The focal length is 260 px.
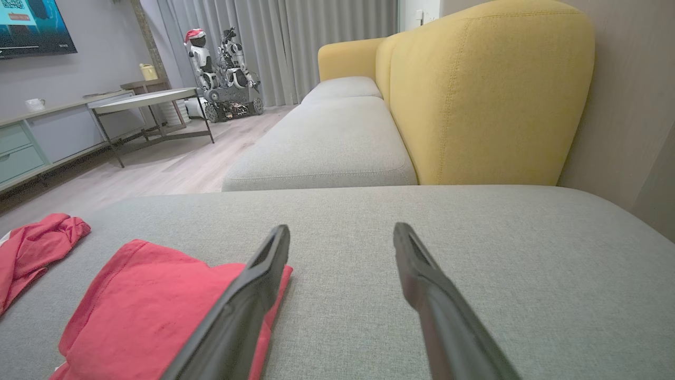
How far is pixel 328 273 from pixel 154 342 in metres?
0.183

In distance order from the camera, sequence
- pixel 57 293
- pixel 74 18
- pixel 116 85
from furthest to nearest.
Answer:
pixel 116 85, pixel 74 18, pixel 57 293

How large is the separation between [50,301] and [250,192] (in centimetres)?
34.4

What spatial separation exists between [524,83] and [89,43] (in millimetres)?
3505

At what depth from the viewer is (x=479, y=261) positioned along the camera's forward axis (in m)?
0.313

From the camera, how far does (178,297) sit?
0.848ft

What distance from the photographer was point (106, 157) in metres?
2.303

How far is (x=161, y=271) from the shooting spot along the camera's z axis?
291 millimetres

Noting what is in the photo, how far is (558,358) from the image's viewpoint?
0.709ft

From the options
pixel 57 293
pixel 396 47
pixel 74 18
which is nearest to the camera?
pixel 57 293

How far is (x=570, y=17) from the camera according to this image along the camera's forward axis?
45.0cm

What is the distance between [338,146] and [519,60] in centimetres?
46.3

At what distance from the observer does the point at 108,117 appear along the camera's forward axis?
7.040ft

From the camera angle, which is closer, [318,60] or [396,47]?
[396,47]

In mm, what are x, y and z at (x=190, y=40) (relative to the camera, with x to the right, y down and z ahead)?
(-1798, -2081, 3087)

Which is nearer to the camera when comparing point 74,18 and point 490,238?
point 490,238

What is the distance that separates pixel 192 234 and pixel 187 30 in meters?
4.128

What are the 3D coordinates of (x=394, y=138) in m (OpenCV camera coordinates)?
(0.187, -0.246, 0.872)

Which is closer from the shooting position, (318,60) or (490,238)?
(490,238)

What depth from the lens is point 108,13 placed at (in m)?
2.466

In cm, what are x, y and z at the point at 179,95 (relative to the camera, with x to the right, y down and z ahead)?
(-126.4, -92.0, 203.7)

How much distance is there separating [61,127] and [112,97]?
501 millimetres

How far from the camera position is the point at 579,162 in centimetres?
55.4
